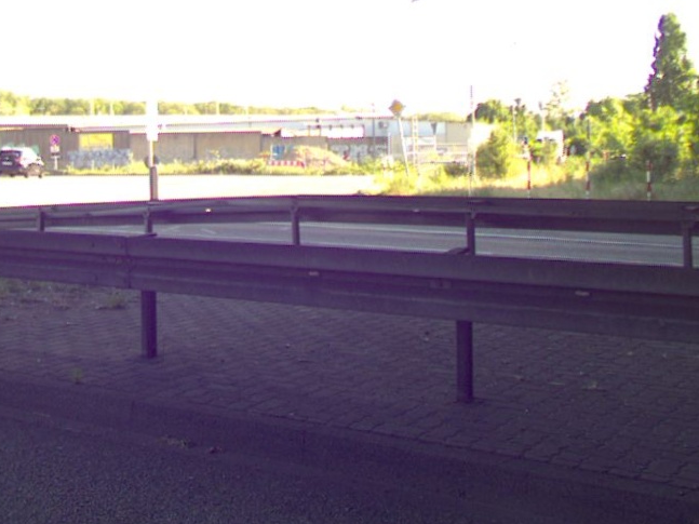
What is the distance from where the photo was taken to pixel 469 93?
3887 cm

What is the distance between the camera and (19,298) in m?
8.94

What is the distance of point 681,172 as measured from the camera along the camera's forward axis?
3067cm

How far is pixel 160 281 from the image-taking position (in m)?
5.97

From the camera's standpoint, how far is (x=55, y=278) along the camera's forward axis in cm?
634

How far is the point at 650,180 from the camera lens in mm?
26398

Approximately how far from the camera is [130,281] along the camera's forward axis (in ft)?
19.7
